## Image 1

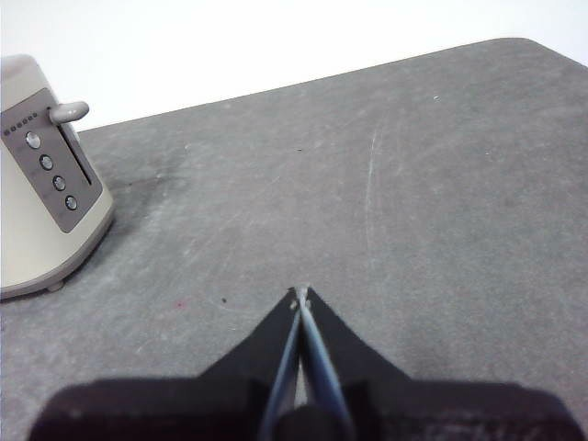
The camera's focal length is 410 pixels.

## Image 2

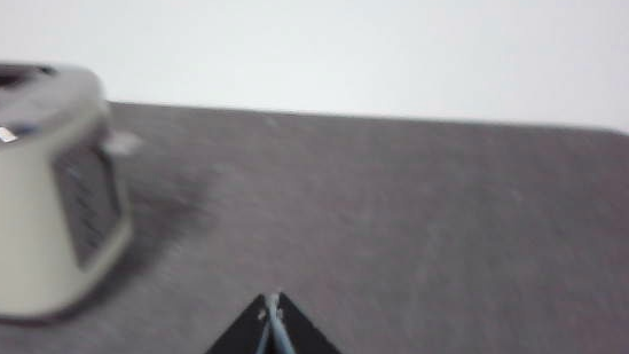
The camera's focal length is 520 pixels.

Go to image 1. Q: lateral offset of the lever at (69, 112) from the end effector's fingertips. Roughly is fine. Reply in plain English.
20 cm to the left to line up with the lever at (69, 112).
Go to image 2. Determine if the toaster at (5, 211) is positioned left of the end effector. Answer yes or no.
yes
